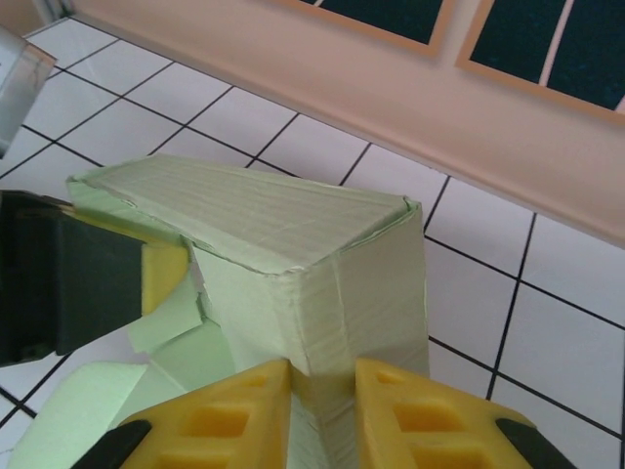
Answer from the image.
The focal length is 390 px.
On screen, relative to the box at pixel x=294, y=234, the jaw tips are lower.
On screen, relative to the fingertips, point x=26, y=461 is lower.
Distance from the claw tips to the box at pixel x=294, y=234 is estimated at 3.6 centimeters.
